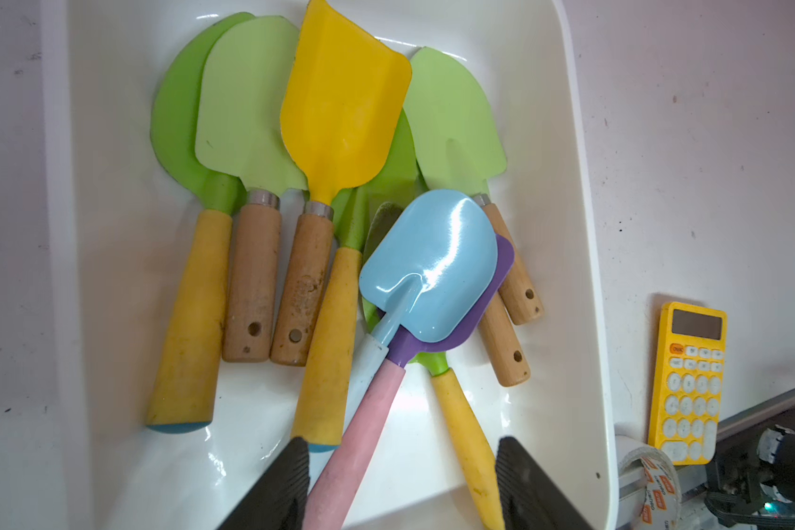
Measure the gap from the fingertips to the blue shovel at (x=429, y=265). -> The blue shovel at (x=429, y=265) is 10.9 cm away.
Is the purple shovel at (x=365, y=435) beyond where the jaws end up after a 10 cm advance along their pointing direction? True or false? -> False
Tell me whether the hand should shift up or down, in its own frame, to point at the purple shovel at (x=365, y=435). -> It's down.
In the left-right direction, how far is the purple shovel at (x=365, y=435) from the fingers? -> It comes to 2.0 cm left.
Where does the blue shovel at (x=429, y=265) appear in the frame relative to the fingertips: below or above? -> In the frame, the blue shovel at (x=429, y=265) is above the fingertips.
